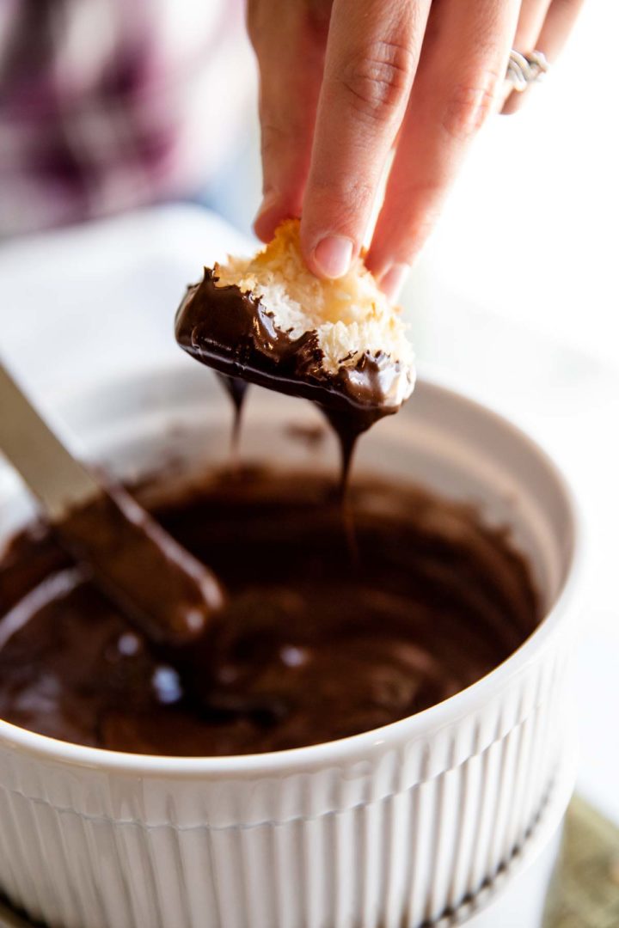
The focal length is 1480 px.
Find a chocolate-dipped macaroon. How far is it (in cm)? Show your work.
Position in the image: (302, 332)
Endpoints: (192, 286), (413, 382)
Apparent size = √((413 − 192)² + (382 − 286)²) = 241 px
True size ≈ 4.8 cm
Distance from the camera = focal length × true size / apparent size = 1480 × 4.8 / 241 = 29.5 cm
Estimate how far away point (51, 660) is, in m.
0.390
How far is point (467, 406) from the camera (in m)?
0.363
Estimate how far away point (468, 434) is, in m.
0.366
